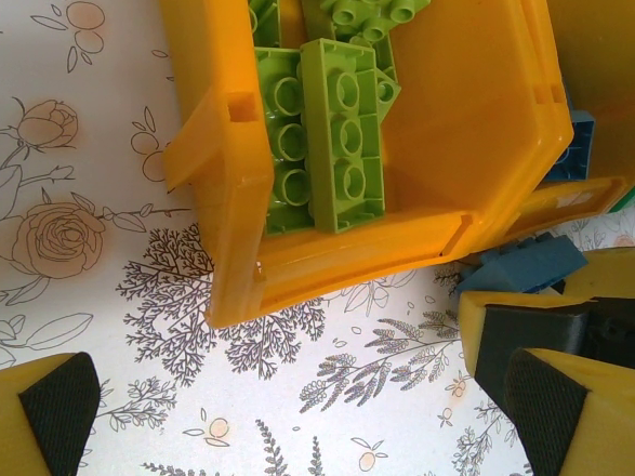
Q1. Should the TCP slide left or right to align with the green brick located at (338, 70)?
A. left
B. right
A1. B.

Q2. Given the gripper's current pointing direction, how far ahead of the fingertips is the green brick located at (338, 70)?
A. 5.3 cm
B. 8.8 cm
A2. B.

